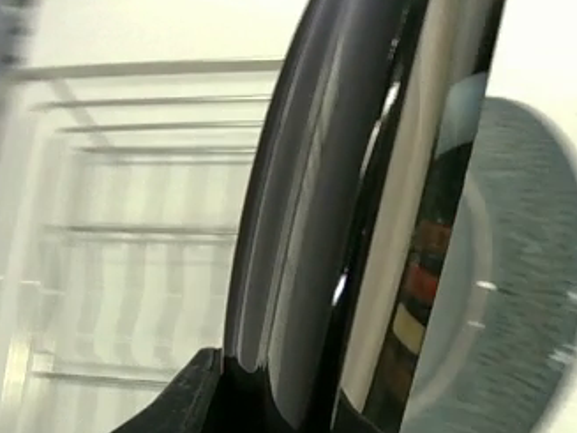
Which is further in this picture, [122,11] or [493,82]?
[122,11]

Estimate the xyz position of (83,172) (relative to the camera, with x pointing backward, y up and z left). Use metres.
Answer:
(-0.542, 0.034, 0.159)

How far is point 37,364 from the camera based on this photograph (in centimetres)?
49.5

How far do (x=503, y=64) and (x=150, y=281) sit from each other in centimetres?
30.1

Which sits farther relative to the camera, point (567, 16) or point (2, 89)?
point (2, 89)

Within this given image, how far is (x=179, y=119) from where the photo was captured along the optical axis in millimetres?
543

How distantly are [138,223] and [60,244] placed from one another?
2.49 inches

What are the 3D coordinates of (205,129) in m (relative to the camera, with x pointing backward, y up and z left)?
(-0.536, 0.065, 0.063)

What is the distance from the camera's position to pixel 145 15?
58.3 centimetres

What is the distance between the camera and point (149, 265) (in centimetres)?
50.6

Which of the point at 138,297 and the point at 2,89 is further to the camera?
the point at 2,89

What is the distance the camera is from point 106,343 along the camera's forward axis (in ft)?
1.61

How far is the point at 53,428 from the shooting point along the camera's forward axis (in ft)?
1.56

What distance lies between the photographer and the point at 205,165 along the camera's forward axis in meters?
0.53

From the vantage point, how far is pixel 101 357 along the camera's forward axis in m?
0.49

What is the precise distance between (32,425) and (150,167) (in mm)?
209

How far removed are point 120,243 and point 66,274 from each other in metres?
0.05

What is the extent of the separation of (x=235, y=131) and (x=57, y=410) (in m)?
0.24

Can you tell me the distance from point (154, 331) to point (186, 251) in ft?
0.20

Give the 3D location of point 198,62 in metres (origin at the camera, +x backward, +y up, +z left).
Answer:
(-0.558, 0.119, 0.071)

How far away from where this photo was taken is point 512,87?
505 mm
